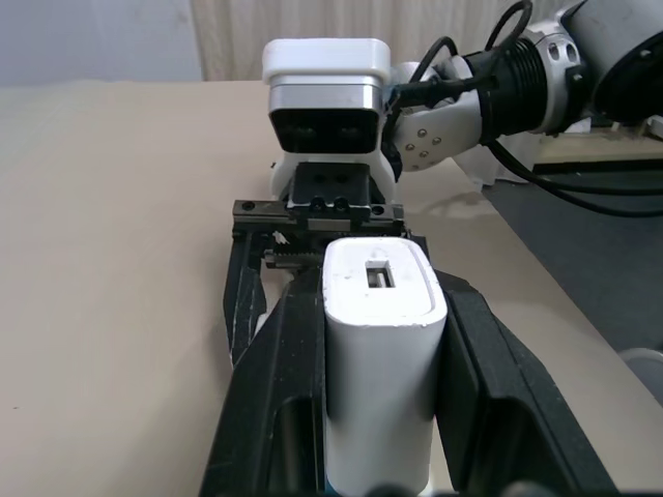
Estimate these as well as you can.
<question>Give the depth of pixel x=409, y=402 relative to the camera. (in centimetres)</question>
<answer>7.5 centimetres</answer>
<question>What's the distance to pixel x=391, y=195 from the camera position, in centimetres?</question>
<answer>21.3 centimetres</answer>
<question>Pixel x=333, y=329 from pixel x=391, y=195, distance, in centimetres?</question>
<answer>15.1 centimetres</answer>
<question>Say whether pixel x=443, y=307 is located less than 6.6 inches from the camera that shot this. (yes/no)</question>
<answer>Yes</answer>
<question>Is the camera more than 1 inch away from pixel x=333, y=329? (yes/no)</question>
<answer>Yes</answer>
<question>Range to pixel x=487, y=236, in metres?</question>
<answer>0.279 metres</answer>
